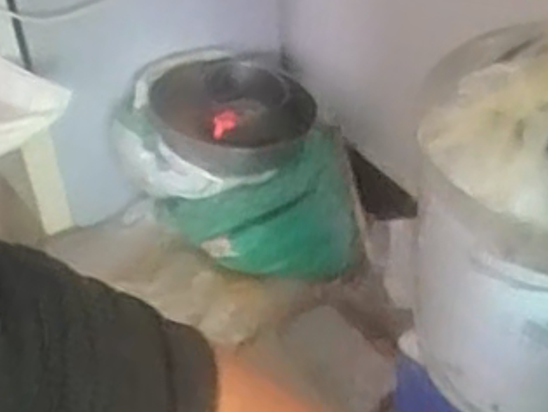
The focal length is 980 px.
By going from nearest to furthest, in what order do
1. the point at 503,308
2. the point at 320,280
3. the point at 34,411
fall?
the point at 34,411
the point at 503,308
the point at 320,280

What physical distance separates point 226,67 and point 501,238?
1176 millimetres

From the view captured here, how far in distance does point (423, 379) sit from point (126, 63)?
0.96 m

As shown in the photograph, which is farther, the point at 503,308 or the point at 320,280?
the point at 320,280

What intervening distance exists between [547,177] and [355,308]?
660 mm

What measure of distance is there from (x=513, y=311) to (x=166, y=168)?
93.3 cm

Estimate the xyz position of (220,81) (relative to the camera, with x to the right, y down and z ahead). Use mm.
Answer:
(-115, -270, 2125)

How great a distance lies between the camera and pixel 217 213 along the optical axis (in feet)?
5.95

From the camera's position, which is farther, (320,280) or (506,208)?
(320,280)

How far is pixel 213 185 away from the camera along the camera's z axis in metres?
1.83

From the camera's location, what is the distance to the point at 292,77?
199.2cm

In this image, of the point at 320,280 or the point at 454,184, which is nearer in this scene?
the point at 454,184

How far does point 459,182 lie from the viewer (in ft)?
3.29

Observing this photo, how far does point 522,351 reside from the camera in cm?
119.2

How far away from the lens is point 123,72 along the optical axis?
2007mm

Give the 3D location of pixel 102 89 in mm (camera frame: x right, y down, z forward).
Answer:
(-354, -239, 2022)

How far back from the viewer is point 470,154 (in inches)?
39.44

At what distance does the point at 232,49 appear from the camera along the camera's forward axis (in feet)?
6.60

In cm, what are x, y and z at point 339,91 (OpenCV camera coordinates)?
(13.0, -22.6, 193.5)

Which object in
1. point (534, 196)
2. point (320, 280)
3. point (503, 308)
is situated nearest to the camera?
point (534, 196)

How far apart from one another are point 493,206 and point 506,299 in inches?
6.18

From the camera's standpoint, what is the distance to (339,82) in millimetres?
1924

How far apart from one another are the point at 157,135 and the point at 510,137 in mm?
1015
